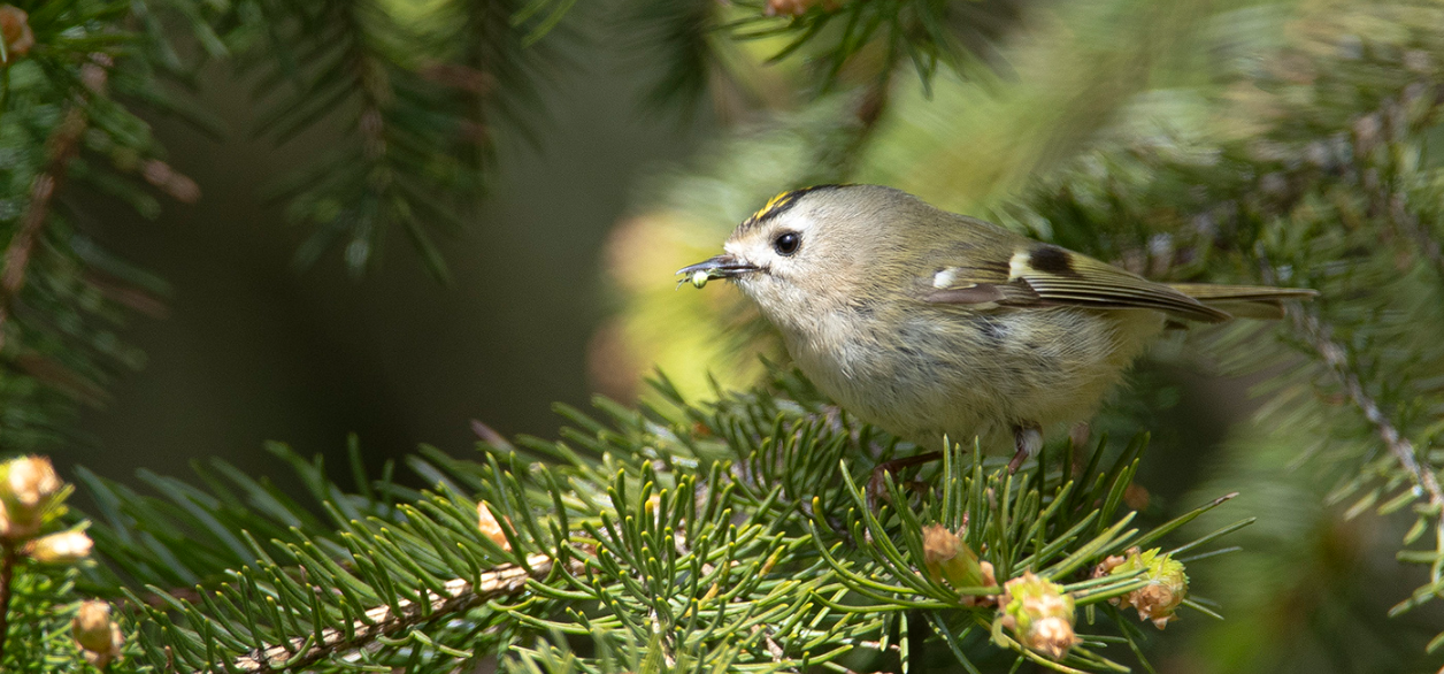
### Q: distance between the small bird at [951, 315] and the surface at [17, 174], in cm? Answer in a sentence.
The surface at [17, 174] lies at a distance from the small bird at [951, 315] of about 12.3 cm.

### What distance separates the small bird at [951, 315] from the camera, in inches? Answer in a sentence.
The small bird at [951, 315] is at a depth of 6.4 in.

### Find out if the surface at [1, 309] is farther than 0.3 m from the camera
No.

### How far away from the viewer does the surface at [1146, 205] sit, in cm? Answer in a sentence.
Along the camera's viewing axis, the surface at [1146, 205] is 17.8 cm out.

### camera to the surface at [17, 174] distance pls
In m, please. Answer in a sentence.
Relative to the camera, the surface at [17, 174] sits at a depth of 0.155 m.

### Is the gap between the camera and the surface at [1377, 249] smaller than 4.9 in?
No.

